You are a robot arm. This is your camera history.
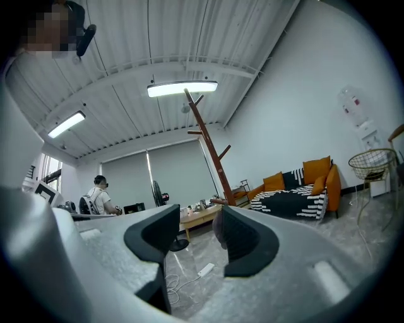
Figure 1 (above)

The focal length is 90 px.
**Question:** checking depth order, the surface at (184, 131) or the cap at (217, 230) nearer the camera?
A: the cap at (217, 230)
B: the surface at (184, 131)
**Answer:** A

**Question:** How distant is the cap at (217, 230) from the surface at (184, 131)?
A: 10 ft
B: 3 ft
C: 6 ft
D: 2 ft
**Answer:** A

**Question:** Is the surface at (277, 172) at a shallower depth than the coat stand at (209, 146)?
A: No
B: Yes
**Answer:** A

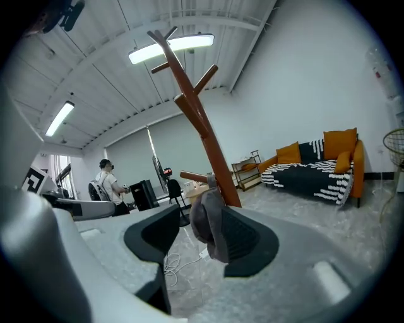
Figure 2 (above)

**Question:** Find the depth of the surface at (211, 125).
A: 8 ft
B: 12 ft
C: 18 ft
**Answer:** A

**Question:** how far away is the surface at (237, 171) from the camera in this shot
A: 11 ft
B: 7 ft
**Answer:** B

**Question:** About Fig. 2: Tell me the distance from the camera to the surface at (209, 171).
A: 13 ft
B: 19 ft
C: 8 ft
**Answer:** C

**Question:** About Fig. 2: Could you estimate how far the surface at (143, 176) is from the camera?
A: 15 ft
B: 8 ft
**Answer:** B

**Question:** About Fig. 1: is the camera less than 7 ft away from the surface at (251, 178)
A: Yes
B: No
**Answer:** B

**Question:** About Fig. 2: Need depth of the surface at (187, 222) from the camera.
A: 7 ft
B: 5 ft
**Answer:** B

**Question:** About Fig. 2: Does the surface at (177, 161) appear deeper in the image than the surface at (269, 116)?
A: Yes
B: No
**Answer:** A

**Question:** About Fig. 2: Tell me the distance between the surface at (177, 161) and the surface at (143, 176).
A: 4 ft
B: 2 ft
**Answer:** A

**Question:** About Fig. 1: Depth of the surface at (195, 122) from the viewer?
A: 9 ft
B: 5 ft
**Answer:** A

